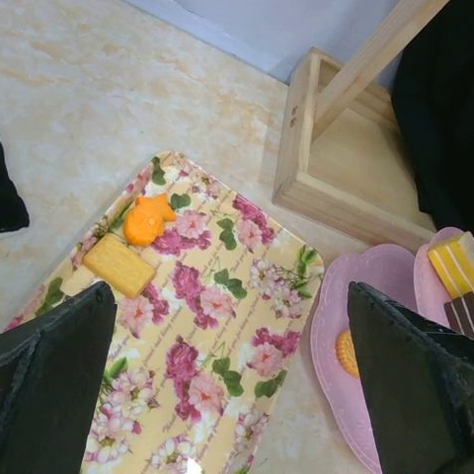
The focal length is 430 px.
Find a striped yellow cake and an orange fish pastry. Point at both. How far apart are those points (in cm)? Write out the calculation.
Striped yellow cake: at (460, 270), depth ≈ 36.6 cm
Orange fish pastry: at (146, 220), depth ≈ 38.6 cm
Gap in the image plane ≈ 27.8 cm
Depth gap = 38.6 − 36.6 = 2.0 cm
Total distance = √(gap in the image plane² + depth gap²) = √(27.8² + 2.0²) = 27.9 cm
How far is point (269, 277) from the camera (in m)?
0.436
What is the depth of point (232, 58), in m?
0.573
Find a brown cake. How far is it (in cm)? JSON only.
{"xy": [471, 316], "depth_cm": 34.8}
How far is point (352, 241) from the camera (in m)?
0.513
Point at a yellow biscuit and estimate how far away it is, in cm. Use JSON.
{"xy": [119, 265], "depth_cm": 36.6}
